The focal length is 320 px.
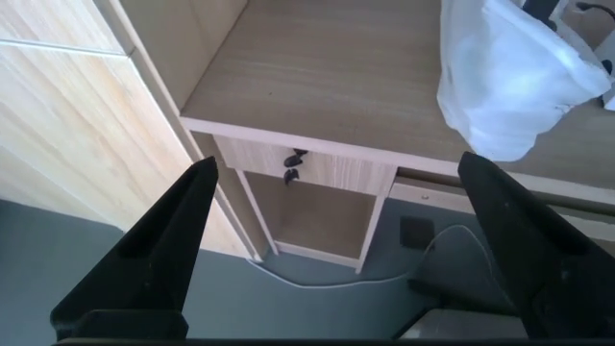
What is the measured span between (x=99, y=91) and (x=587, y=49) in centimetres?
60.6

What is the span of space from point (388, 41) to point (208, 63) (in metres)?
0.274

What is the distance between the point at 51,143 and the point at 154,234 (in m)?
0.602

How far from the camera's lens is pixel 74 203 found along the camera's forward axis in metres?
0.802

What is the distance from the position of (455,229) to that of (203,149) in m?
0.843

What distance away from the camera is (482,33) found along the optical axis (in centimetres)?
29.4

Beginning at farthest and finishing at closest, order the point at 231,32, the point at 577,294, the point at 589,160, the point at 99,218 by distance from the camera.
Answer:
the point at 99,218 > the point at 231,32 > the point at 589,160 > the point at 577,294

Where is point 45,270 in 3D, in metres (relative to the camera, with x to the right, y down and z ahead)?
(-0.809, 0.287, 0.965)

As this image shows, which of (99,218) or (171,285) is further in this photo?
(99,218)

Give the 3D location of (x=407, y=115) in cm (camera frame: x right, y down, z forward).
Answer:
(12.8, -7.9, 39.4)

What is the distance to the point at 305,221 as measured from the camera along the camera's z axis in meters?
0.901

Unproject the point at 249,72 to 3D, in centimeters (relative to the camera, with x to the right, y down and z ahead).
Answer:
(-7.9, -14.8, 43.8)

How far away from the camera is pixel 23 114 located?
1.557 ft

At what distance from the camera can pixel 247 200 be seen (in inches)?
28.19

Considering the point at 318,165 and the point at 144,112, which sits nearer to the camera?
the point at 144,112

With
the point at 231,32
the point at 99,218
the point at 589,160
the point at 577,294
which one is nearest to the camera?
the point at 577,294

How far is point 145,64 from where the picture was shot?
35.4 centimetres

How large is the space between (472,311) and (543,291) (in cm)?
93.7

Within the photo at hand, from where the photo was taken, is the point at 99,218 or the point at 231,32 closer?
the point at 231,32

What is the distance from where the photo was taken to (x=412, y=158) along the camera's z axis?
1.184 ft

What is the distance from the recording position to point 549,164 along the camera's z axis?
13.76 inches

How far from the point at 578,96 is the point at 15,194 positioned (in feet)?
3.984

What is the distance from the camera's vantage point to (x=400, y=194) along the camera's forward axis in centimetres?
48.4
